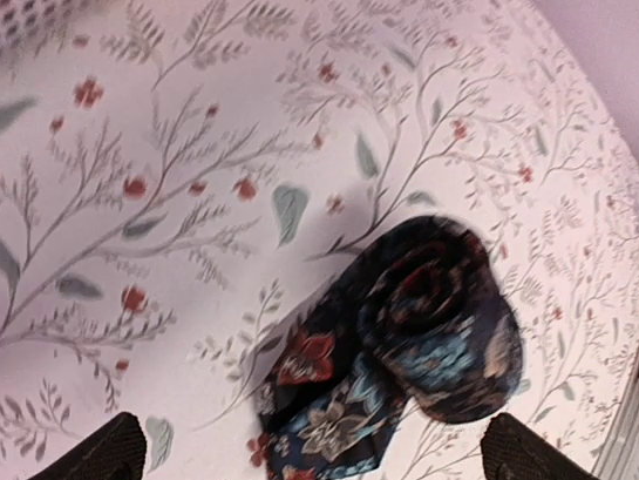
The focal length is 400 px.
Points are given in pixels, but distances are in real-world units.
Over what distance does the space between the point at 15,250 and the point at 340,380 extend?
0.163m

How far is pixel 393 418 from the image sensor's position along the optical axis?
0.619 feet

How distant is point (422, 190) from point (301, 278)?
0.099 metres

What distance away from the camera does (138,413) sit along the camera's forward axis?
156 millimetres

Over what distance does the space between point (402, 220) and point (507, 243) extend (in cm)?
9.4

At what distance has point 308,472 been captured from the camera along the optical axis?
0.169m

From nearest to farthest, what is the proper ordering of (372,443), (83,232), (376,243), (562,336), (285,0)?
(83,232) < (372,443) < (376,243) < (285,0) < (562,336)

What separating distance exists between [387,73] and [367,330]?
0.576 ft

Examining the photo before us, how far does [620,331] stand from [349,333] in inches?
12.75

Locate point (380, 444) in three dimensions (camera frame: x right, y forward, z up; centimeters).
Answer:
(3.2, 18.6, -10.5)

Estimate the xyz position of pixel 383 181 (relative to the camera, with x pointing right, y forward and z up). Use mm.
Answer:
(38, 234, 35)

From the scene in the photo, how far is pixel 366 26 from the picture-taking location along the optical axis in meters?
0.260

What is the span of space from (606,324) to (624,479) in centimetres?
18.5

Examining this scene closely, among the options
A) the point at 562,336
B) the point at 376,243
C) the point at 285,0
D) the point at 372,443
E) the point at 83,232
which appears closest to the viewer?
the point at 83,232

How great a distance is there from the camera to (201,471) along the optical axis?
0.525 feet

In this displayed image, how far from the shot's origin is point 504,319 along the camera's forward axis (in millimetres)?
153

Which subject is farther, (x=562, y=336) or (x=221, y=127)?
(x=562, y=336)

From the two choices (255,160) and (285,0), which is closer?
(255,160)

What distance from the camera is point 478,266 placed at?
0.511 ft

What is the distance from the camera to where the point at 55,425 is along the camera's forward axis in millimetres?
139

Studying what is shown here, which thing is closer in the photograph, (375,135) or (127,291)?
(127,291)

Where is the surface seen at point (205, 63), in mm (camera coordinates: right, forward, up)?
(-64, 204, 99)

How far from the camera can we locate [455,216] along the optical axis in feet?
0.825
